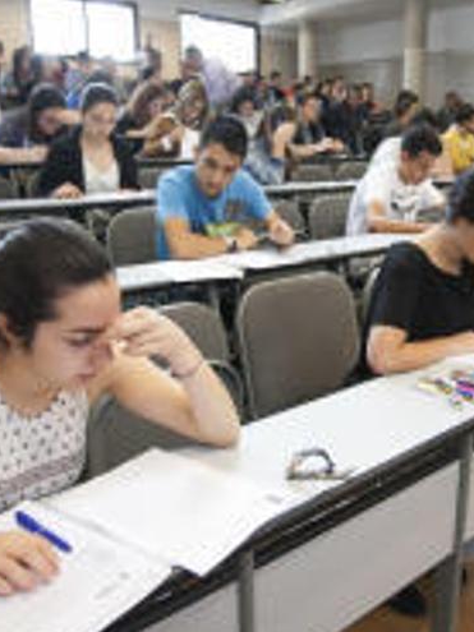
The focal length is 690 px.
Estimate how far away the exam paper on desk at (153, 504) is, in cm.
94.2
